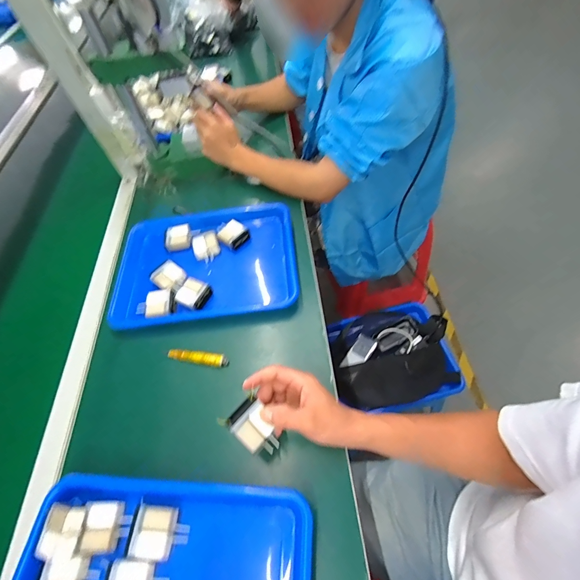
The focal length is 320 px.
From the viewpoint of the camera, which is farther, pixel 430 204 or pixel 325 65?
pixel 430 204

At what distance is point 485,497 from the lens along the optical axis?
462 millimetres

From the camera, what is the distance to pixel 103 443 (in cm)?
46.2

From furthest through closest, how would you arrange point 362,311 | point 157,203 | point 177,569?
1. point 362,311
2. point 157,203
3. point 177,569

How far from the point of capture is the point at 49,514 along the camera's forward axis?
1.248ft

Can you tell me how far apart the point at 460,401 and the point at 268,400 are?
37.32 inches

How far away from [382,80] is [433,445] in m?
0.554

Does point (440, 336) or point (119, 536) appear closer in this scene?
point (119, 536)

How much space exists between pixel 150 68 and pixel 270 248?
413 millimetres

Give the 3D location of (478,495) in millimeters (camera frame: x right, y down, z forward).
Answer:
(276, 300, 465)

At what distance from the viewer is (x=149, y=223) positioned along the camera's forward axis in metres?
0.676

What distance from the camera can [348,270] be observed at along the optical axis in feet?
3.212

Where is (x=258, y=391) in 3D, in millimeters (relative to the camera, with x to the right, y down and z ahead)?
(-42, 133, 422)

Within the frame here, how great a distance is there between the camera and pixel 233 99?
30.45 inches

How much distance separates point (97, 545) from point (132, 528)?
0.038 metres

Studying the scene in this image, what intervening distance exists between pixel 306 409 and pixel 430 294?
1.174 metres

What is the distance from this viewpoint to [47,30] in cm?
58.0

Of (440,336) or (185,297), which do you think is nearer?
(185,297)

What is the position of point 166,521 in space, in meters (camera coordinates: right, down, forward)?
(-0.145, 0.273, 0.376)

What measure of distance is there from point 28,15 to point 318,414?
2.695 feet

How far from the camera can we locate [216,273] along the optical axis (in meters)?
0.613

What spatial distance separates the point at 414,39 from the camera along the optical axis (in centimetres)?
50.6

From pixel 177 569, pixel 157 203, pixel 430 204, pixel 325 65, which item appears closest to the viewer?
pixel 177 569
